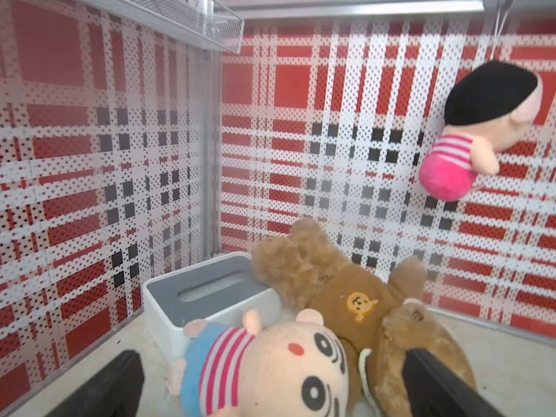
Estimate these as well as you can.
**Question:** Gripper stays still; the smooth white box near (210,300) moves. Left or right in the image to align?
[1] left [2] right
**Answer:** 2

**Question:** where is the smooth white box near (210,300) relative to the shaggy brown teddy bear near (342,295) in camera left/right, up/down, forward/back terms?
[1] left: 175mm / down: 10mm / forward: 13mm [2] right: 175mm / down: 10mm / forward: 13mm
**Answer:** 1

**Question:** Relative to the striped plush doll near (279,381), where is the shaggy brown teddy bear near (342,295) along the camera's left/right, up/down and forward/back axes?
[1] left: 87mm / up: 28mm / forward: 132mm [2] right: 87mm / down: 28mm / forward: 132mm [3] right: 87mm / up: 28mm / forward: 132mm [4] left: 87mm / down: 28mm / forward: 132mm
**Answer:** 3

